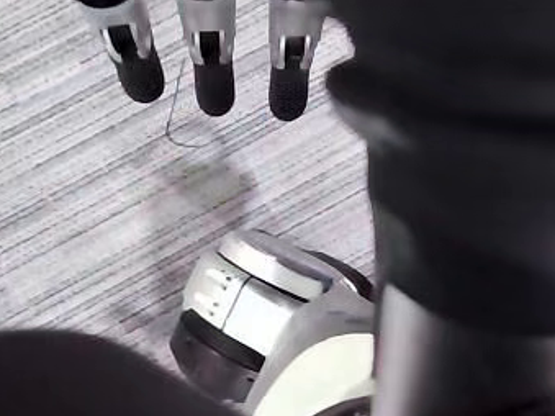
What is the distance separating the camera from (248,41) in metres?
0.586

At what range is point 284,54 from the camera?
0.551ft

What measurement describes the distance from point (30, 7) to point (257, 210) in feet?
1.139

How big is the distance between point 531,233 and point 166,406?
0.059m

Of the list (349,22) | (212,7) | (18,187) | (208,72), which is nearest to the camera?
(349,22)

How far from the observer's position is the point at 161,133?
0.578m

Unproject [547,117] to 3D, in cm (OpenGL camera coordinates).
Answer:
(3.3, 1.1, -6.2)

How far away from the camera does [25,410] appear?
0.194 feet

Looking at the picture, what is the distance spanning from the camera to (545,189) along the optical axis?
6.5cm

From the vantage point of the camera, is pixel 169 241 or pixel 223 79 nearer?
pixel 223 79

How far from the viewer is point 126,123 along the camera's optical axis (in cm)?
57.5

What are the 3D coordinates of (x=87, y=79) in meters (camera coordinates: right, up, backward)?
(-0.219, 0.148, -0.573)

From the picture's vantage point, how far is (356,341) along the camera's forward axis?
0.272 m

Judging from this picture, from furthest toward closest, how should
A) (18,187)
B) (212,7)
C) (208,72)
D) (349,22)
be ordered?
(18,187), (208,72), (212,7), (349,22)

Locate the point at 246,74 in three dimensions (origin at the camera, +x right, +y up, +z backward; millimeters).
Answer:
(-36, 156, -586)

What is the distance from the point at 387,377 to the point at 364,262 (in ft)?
1.672

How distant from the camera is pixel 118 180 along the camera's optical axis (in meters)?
0.574

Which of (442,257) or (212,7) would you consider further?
(212,7)

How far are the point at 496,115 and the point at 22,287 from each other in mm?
604

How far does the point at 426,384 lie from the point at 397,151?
4.3 cm

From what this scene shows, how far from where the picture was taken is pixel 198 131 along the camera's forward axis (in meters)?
0.581

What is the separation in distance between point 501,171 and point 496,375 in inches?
1.45

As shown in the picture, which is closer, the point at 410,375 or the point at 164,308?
the point at 410,375
